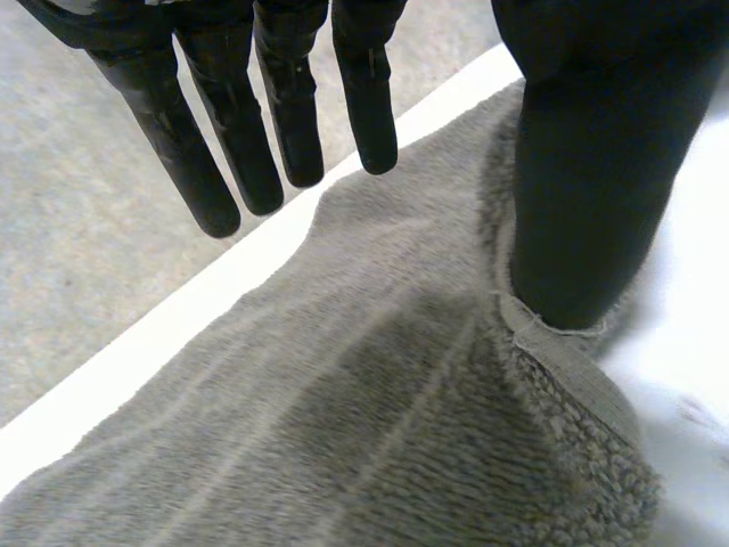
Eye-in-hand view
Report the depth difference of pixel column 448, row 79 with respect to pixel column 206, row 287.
approximately 10.1 inches

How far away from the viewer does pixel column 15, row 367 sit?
approximately 23.4 inches

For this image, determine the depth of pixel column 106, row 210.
approximately 24.5 inches

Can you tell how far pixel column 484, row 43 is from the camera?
approximately 35.4 inches

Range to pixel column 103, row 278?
approximately 24.9 inches

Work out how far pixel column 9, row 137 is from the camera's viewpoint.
approximately 22.2 inches

